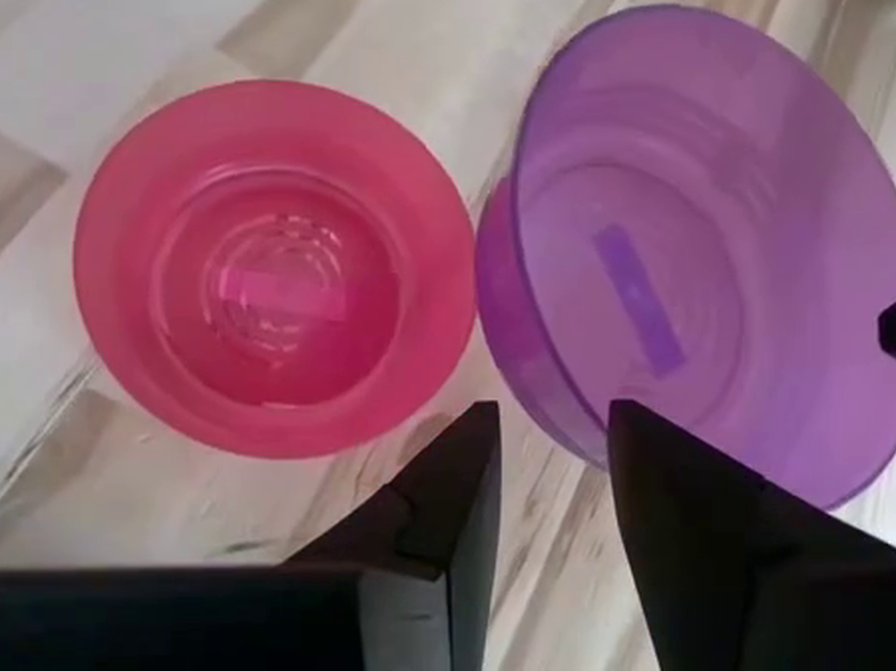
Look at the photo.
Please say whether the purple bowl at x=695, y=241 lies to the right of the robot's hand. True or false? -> True
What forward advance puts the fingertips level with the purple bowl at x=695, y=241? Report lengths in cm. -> 8 centimeters or so.
